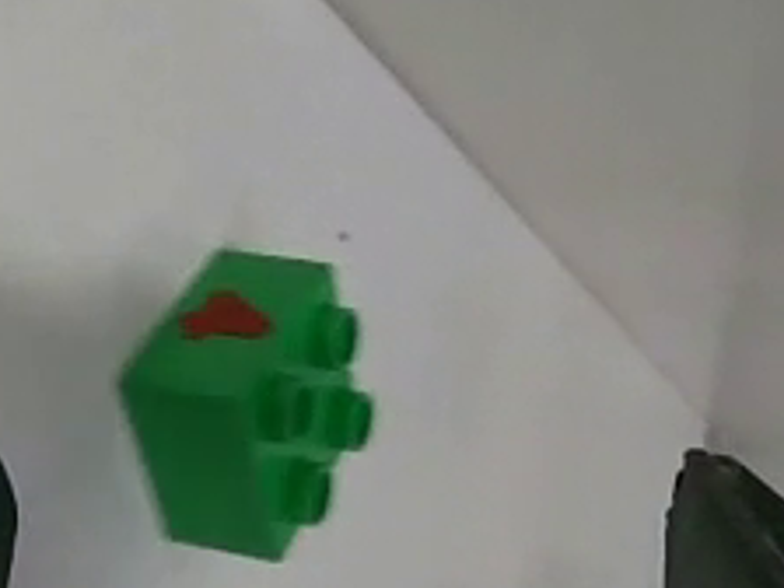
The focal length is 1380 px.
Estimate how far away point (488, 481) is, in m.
0.357
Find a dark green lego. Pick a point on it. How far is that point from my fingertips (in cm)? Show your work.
Where the fingertips would meet: pixel (283, 492), depth ≈ 14.9 cm
Dark green lego: pixel (243, 397), depth ≈ 18.1 cm
Ahead = object depth − fingertip depth = 18.1 − 14.9 = 3.2 cm
Right of the fingertips ≈ -0.7 cm
Down from the fingertips ≈ -0.9 cm
Total distance = √(ahead² + right² + down²) = √(3.2² + (-0.7)² + (-0.9)²) = 3.4 cm
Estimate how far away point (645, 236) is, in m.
0.353
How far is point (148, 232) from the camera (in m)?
0.188
